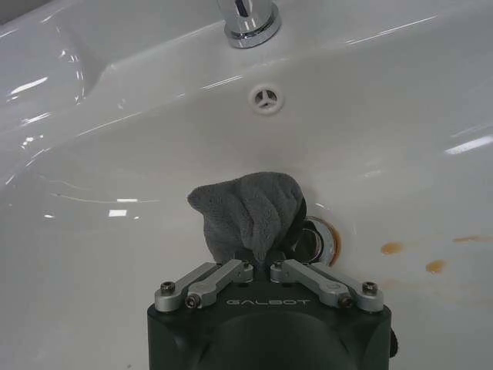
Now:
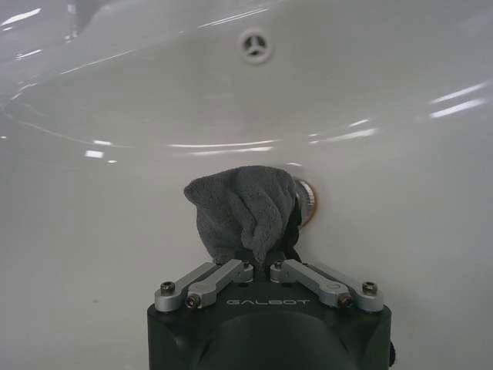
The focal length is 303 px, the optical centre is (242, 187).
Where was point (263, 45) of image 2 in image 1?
[275, 98]
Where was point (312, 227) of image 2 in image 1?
[337, 267]
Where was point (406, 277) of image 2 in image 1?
[440, 313]
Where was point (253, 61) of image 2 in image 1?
[264, 112]
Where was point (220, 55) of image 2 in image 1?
[232, 109]
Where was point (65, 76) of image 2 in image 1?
[78, 140]
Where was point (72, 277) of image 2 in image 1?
[99, 340]
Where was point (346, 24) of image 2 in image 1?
[353, 73]
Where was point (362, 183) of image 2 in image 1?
[382, 219]
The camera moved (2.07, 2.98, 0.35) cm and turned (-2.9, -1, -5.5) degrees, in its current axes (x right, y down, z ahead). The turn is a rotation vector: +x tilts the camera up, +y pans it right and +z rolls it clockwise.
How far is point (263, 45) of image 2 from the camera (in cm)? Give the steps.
Match in image 1: (275, 98)
Lens distortion: small
Without the rotation = (275, 98) rotated by (2.9, 1, 5.5) degrees = (290, 85)
Shift in y = 85 - 45 = 40 px
Pixels from centre = 85 - 187 = -102 px
Depth = (focal length * move down - pixels from centre * move ahead) / shift = (303 * 2.98 - (-102) * 0.35) / 40 = (902.94 - (-35.7)) / 40 = 938.64 / 40 = 23.5 cm
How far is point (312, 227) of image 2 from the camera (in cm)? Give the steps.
Match in image 1: (337, 267)
Lens distortion: small
Without the rotation = (337, 267) rotated by (2.9, 1, 5.5) degrees = (334, 260)
Shift in y = 260 - 227 = 33 px
Pixels from centre = 260 - 187 = 73 px
Depth = (focal length * move down - pixels from centre * move ahead) / shift = (303 * 2.98 - 73 * 0.35) / 33 = (902.94 - 25.55) / 33 = 877.39 / 33 = 26.6 cm
